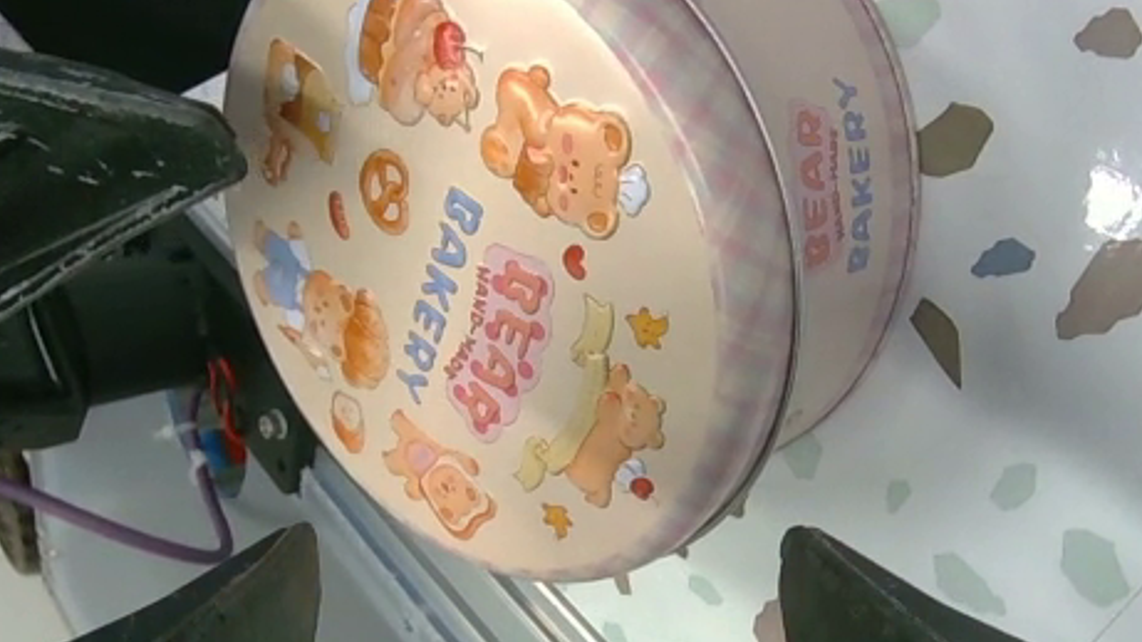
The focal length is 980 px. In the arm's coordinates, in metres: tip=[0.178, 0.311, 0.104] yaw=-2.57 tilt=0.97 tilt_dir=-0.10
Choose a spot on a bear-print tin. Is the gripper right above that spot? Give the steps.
Bear-print tin: at (573, 127)
Where the gripper would land: (689, 497)
Error right in the picture ≈ -0.014 m
Error up in the picture ≈ 0.061 m
Picture right, in the arm's axes = (cos(yaw), sin(yaw)) = (cos(-2.57), sin(-2.57)) = (-0.841, -0.541)
Picture up, in the arm's axes = (-sin(yaw), cos(yaw)) = (0.541, -0.841)
Move = error right × picture right + error up × picture up = -0.014 × (-0.841, -0.541) + 0.061 × (0.541, -0.841) = (0.045, -0.044) m
New position = tip + move = (0.178, 0.311) + (0.045, -0.044) = (0.223, 0.267) m
Distance to move = √(0.045² + (-0.044)²) = 0.063 m
Lined up (within 0.02 m)? 0.063 ≥ 0.02, so no
